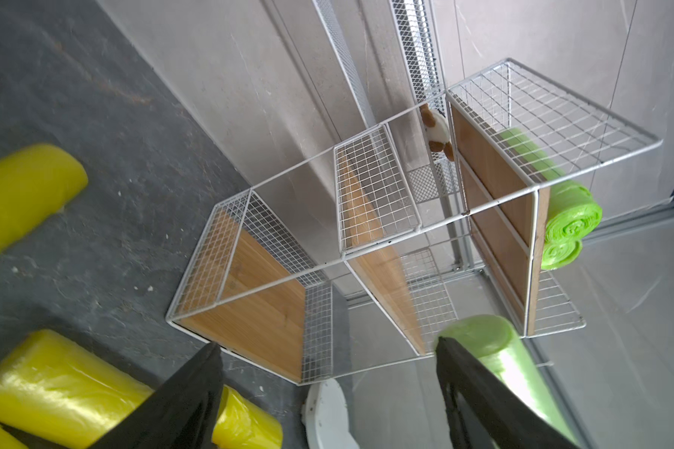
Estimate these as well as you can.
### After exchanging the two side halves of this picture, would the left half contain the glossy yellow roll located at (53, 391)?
no

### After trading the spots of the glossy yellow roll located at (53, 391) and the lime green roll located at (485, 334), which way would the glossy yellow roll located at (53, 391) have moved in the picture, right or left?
right

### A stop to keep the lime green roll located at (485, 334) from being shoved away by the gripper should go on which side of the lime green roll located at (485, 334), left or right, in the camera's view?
right

